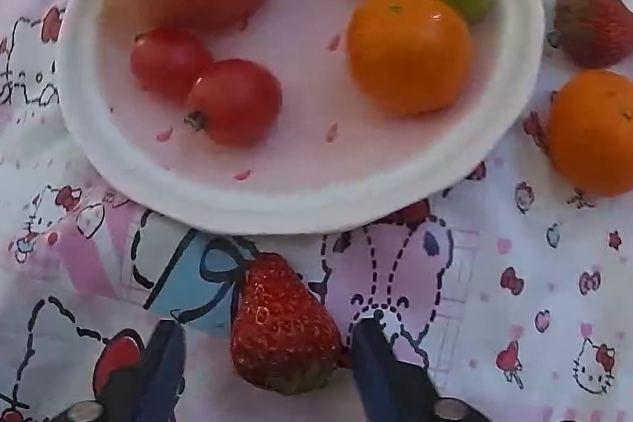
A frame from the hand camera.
If you cut the photo vertically between the strawberry near (x=280, y=336) and the orange near (x=602, y=132), would the orange near (x=602, y=132) be on the left-hand piece?
(1) no
(2) yes
1
If the picture were rotated 90 degrees to the right, would the orange near (x=602, y=132) sit below or above the strawberry near (x=280, y=336)?
(1) above
(2) below
2
